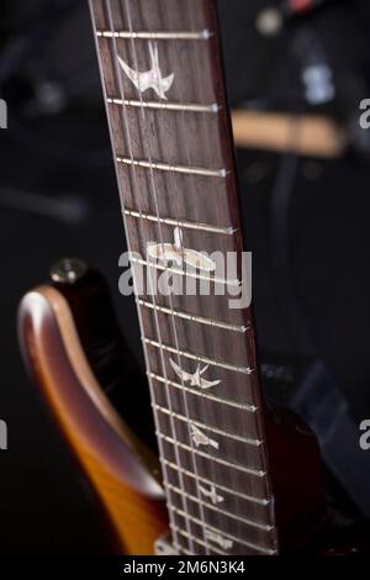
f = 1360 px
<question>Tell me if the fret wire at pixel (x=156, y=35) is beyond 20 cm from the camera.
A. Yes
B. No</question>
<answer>A. Yes</answer>
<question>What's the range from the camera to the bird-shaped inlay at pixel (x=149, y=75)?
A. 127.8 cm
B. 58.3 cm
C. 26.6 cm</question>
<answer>B. 58.3 cm</answer>
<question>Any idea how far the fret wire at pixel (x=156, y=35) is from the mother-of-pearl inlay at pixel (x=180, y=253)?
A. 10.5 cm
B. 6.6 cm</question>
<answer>A. 10.5 cm</answer>
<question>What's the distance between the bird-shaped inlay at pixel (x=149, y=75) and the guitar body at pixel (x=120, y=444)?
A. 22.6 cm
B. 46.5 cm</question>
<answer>A. 22.6 cm</answer>
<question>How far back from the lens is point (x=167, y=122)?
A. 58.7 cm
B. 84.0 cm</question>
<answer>A. 58.7 cm</answer>
